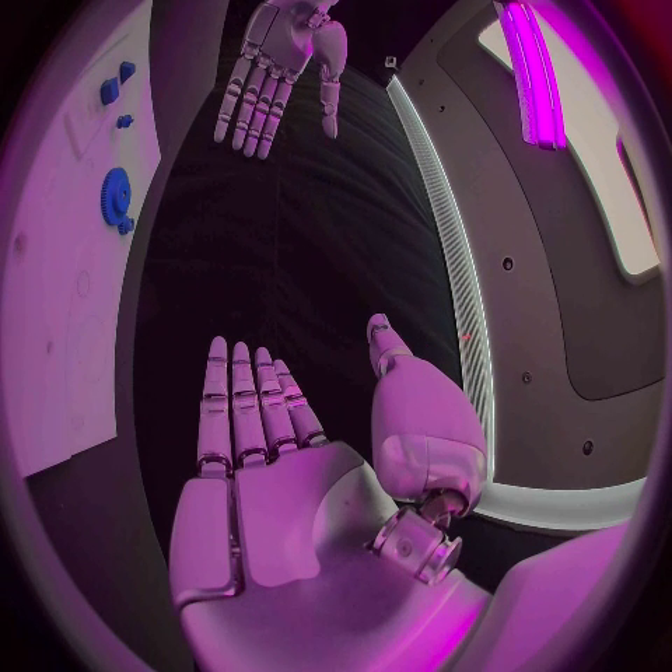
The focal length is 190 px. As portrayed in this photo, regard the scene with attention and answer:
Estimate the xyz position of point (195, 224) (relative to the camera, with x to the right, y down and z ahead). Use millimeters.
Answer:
(-436, -284, 474)

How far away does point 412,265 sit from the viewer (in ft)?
3.49

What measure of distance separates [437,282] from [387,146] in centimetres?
102.3

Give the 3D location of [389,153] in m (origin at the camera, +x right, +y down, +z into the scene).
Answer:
(0.485, -1.213, 1.255)

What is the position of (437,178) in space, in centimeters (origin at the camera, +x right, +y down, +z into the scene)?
(95.0, -112.7, 131.9)

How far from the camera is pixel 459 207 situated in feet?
3.87

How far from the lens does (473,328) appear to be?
1123 mm

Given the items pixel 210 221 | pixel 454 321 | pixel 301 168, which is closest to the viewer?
pixel 210 221

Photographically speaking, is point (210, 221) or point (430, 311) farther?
point (430, 311)

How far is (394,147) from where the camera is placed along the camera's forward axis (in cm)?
132.6

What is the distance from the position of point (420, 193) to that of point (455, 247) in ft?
1.65

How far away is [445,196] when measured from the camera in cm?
127.4

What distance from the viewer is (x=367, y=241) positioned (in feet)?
2.92

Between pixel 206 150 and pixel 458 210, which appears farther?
pixel 458 210

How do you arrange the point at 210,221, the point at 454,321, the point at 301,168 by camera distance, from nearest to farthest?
the point at 210,221
the point at 301,168
the point at 454,321

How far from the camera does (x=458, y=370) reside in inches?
45.41

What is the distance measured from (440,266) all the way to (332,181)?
3.161 ft

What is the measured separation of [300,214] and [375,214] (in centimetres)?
49.1

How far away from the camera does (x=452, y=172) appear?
1189mm

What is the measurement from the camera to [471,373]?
1.08m

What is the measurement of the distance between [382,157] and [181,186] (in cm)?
134.7

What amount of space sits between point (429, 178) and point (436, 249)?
2.106ft

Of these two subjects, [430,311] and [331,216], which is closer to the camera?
[331,216]
